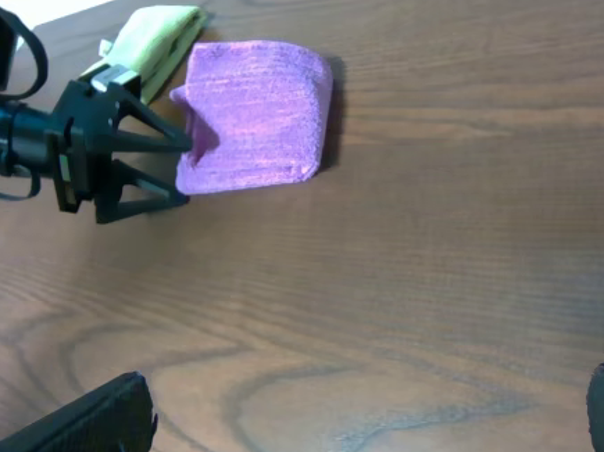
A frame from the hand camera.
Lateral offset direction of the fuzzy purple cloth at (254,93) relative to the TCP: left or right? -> left
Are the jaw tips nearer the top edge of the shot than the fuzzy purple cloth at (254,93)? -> nope
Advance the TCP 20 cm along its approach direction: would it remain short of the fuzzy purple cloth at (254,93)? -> yep
